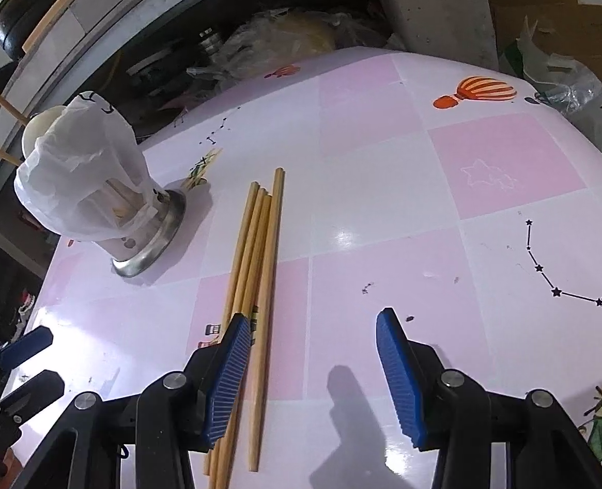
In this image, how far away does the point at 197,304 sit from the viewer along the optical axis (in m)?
0.235

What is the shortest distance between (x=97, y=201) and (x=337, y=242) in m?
0.204

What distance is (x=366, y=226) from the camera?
0.682 ft

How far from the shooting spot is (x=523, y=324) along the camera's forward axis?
12.7 centimetres

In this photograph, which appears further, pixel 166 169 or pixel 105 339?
pixel 166 169

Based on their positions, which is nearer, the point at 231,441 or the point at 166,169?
the point at 231,441

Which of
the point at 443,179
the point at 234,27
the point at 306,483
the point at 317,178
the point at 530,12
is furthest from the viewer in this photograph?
the point at 234,27

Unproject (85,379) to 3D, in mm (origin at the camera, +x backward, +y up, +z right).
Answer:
(-247, -137, -220)

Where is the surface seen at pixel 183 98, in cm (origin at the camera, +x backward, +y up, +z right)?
(-70.1, 36.6, -29.9)

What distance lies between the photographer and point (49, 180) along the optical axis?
0.192m

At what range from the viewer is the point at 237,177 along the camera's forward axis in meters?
0.313

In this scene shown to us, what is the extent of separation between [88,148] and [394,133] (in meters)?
0.258

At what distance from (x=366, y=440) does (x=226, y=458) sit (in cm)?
8.2

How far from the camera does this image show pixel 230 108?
0.428 meters

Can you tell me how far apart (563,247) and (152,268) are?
13.19 inches

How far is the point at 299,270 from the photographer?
0.212 meters

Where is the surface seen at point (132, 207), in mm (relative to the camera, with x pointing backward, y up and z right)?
(-262, 34, -155)

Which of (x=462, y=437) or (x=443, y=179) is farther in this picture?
(x=443, y=179)

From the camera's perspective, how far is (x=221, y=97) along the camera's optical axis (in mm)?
468

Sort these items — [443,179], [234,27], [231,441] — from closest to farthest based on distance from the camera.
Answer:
[231,441] < [443,179] < [234,27]

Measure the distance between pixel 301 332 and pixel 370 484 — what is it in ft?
0.317

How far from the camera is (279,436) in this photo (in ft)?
0.495

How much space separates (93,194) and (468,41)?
49.0 centimetres
